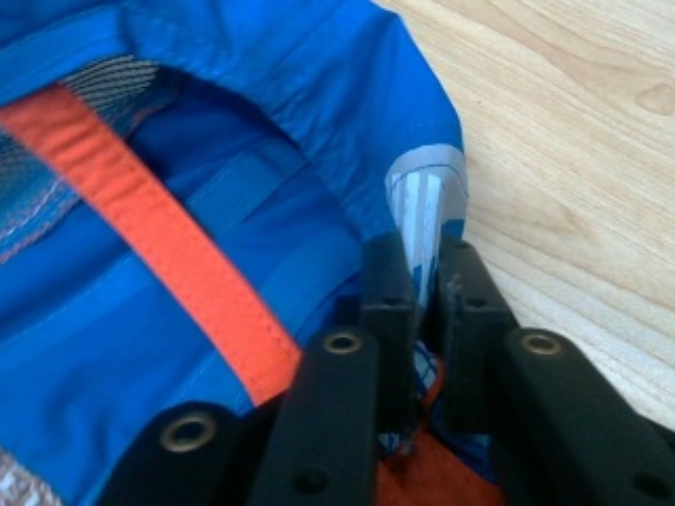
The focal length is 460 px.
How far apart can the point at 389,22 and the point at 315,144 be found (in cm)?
3.6

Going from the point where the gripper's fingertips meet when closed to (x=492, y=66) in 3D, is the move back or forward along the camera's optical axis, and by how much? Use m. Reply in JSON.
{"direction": "forward", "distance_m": 0.032}

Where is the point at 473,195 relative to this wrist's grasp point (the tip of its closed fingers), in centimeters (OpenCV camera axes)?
(2.1, -2.2, 1.3)

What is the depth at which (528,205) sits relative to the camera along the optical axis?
0.124m

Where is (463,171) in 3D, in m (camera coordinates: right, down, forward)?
(0.028, -0.018, 0.100)

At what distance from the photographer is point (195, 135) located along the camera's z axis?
0.379 feet

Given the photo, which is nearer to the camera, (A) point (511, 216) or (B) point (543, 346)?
(B) point (543, 346)

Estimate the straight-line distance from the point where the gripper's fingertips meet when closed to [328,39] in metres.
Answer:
0.062

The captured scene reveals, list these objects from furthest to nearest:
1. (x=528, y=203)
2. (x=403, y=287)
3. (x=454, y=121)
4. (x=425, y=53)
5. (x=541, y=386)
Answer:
1. (x=425, y=53)
2. (x=528, y=203)
3. (x=454, y=121)
4. (x=403, y=287)
5. (x=541, y=386)

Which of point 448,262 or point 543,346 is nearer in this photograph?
point 543,346

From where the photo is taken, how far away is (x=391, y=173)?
102mm

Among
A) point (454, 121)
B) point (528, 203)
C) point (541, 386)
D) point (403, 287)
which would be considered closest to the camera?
point (541, 386)

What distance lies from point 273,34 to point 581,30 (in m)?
0.108

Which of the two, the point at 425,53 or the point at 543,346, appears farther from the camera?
the point at 425,53

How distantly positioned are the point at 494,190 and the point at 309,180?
0.053m

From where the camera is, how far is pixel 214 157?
113 millimetres

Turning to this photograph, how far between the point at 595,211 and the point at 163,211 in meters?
0.111

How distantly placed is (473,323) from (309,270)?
0.038 metres

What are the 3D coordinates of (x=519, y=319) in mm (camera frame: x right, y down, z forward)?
(45, 16, 111)

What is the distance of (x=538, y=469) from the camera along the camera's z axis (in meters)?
0.056

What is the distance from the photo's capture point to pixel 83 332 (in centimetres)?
9.5

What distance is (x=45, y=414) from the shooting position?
0.088m

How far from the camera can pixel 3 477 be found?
0.273 feet

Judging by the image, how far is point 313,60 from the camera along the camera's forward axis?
11.1cm

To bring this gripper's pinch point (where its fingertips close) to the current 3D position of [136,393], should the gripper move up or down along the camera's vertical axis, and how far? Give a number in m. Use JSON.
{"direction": "down", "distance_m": 0.020}

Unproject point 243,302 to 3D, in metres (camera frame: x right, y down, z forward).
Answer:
(-0.019, 0.010, 0.093)

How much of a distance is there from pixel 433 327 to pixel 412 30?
0.108 meters
